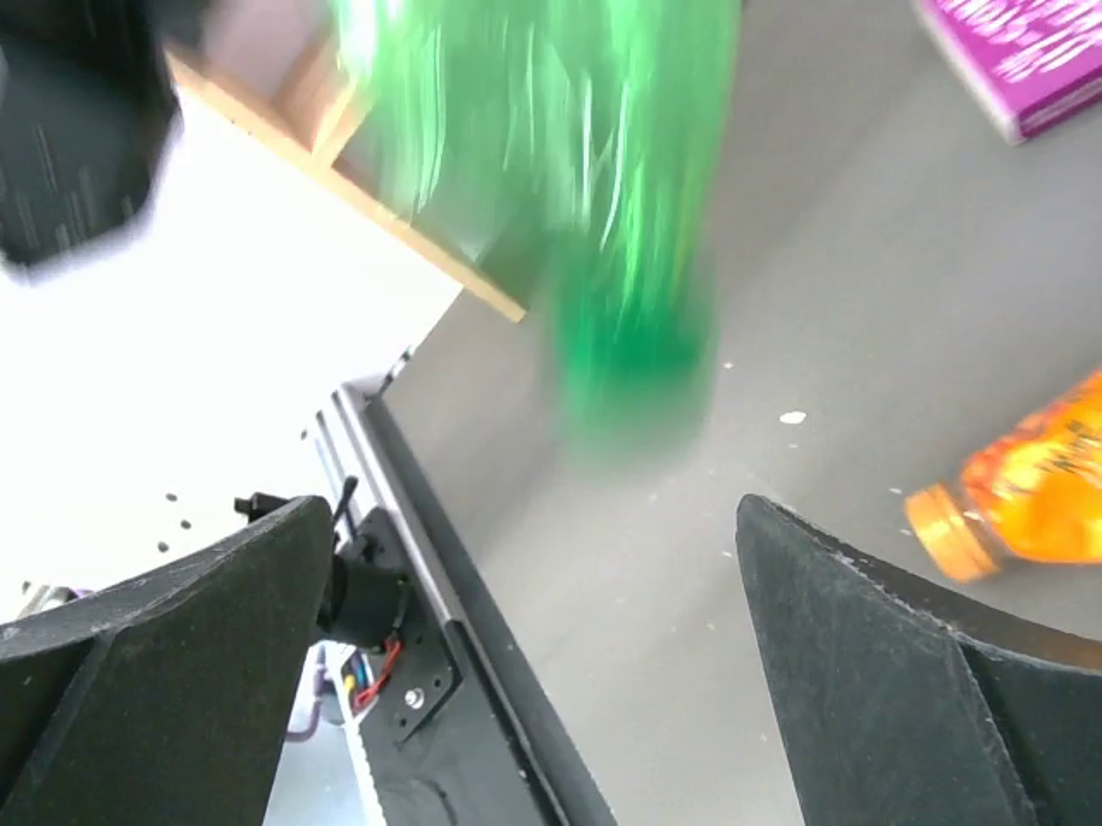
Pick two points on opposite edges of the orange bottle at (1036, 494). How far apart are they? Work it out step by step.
True span ≈ 5.5 cm
Edge pixels: (999, 438), (1082, 563)
Span in the image = √((1082 - 999)² + (563 - 438)²) = 150 px
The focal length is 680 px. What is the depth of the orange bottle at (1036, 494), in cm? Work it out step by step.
Depth = focal length × true span / span in the image = 680 × 5.5 / 150 = 24.9 cm
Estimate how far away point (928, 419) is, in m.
0.33
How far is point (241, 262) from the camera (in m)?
0.64
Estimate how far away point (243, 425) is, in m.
0.74
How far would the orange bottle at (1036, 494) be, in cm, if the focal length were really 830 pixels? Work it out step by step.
Depth = focal length × true span / span in the image = 830 × 5.5 / 150 = 30.4 cm
